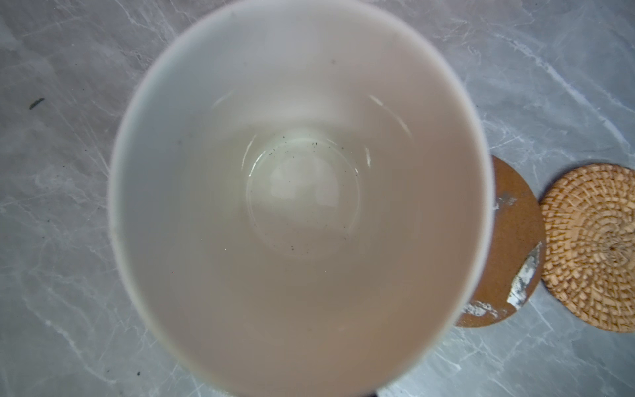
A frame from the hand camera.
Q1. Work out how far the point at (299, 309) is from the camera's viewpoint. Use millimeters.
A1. 97

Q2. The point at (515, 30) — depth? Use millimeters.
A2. 175

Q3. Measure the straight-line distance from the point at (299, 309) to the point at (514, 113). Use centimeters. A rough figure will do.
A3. 20

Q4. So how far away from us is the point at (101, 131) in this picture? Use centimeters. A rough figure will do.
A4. 16

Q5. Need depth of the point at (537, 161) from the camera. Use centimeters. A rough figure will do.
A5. 16

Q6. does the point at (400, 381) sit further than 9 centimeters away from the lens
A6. Yes.

